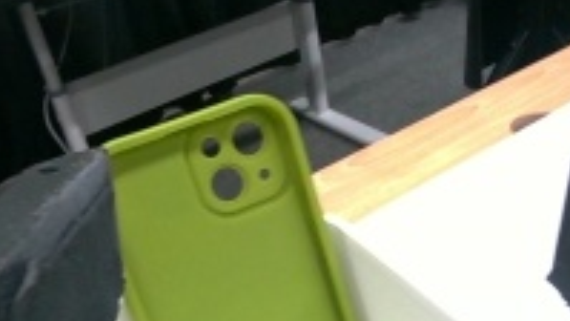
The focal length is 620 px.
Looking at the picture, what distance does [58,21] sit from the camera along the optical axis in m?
1.787

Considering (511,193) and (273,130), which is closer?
(273,130)

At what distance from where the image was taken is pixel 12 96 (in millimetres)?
1909

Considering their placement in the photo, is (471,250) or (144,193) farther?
(471,250)

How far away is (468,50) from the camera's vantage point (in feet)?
5.279

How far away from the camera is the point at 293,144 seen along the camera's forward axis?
0.223 m

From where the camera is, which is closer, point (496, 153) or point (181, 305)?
point (181, 305)

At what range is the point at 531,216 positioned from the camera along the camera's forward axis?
14.71 inches

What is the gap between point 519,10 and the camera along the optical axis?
1.541 meters

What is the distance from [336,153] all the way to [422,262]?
145.3cm

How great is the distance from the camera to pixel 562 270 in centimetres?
10.4

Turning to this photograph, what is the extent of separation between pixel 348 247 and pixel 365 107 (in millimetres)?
1817

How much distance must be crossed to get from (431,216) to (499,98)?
0.691 feet

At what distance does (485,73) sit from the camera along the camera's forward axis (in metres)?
1.615

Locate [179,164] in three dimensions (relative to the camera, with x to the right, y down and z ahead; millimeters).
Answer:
(-36, 2, 216)

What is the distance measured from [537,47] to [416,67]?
2.324 feet

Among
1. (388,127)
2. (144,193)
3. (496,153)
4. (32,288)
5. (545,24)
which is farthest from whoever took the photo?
(388,127)

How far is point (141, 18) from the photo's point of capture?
6.587 ft

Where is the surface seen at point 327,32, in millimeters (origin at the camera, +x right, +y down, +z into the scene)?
(171, -497, 2499)

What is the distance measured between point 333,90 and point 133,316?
2.005 m

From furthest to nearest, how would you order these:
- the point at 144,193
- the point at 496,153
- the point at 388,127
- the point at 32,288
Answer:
the point at 388,127 > the point at 496,153 > the point at 144,193 > the point at 32,288

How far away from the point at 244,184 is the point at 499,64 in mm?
1498

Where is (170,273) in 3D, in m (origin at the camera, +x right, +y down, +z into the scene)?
(-0.040, 0.040, 0.216)
